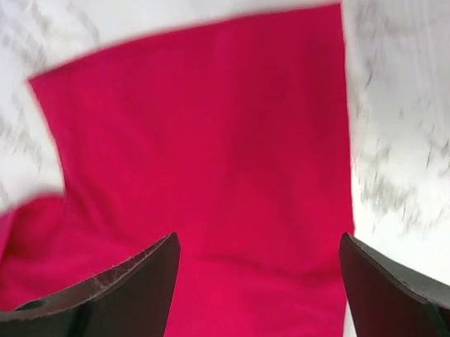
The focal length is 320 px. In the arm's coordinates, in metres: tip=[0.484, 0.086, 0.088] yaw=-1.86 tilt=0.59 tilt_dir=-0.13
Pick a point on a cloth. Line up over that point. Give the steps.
Cloth: at (228, 111)
Where the gripper would land: (270, 201)
Error right in the image ≈ -0.025 m
Error up in the image ≈ 0.058 m
Image right, in the arm's axes = (cos(yaw), sin(yaw)) = (cos(-1.86), sin(-1.86)) = (-0.285, -0.958)
Image up, in the arm's axes = (-sin(yaw), cos(yaw)) = (0.958, -0.285)
Move = error right · image right + error up · image up = -0.025 · (-0.285, -0.958) + 0.058 · (0.958, -0.285) = (0.063, 0.007) m
Goal = tip + move = (0.484, 0.086) + (0.063, 0.007) = (0.547, 0.093) m
Distance to move = √(0.063² + 0.007²) = 0.063 m
Already lined up (within 0.02 m)? 0.063 ≥ 0.02, so no
